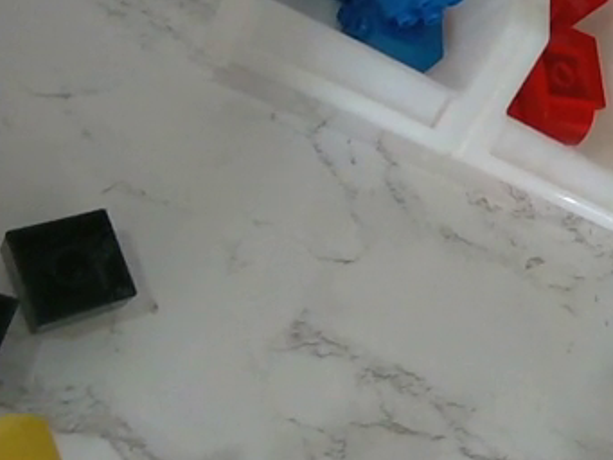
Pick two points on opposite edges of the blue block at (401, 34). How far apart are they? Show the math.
Physical size ≈ 5.3 cm
Edges: (338, 11), (443, 49)
Size in pixels = √((443 − 338)² + (49 − 11)²) = 112 px
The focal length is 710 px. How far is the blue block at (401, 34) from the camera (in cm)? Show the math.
Distance from the camera = focal length × physical size ÷ size in pixels = 710 × 5.3 ÷ 112 = 33.6 cm
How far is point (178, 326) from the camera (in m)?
0.26
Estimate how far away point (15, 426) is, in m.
0.09
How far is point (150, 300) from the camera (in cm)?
26.0
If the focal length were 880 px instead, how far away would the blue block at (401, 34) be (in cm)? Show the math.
Distance from the camera = focal length × physical size ÷ size in pixels = 880 × 5.3 ÷ 112 = 41.6 cm
